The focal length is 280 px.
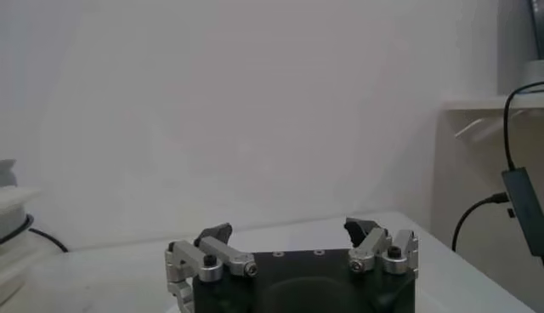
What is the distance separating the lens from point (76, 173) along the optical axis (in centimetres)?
57.8

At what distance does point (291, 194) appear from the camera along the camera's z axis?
605 millimetres

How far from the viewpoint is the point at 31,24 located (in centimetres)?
52.4

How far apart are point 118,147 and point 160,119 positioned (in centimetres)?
10.6

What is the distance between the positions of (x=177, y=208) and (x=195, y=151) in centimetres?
13.2

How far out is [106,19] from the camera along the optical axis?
1.722 ft

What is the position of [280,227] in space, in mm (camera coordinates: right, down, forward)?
(13, 141, 602)

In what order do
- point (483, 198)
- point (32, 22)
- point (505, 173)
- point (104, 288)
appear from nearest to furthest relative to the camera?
point (505, 173) < point (104, 288) < point (32, 22) < point (483, 198)

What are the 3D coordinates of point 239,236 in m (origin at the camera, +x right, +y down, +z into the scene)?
(-0.074, 0.156, 0.584)

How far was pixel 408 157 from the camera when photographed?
597mm

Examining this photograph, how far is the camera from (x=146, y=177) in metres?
0.586

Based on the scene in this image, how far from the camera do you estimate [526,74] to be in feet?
1.501

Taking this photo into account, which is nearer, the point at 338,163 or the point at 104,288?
the point at 104,288

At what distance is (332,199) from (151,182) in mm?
388

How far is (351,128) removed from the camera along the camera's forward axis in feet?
1.903

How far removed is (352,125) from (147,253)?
1.608ft

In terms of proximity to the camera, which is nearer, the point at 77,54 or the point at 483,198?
the point at 77,54

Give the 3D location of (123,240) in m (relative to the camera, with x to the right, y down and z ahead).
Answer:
(-0.332, 0.172, 0.611)

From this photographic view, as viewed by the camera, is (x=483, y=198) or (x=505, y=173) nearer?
(x=505, y=173)

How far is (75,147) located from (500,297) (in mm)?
738

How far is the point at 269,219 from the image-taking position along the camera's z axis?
2.014 feet

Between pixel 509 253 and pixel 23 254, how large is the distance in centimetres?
80.1

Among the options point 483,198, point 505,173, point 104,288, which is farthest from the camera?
point 483,198
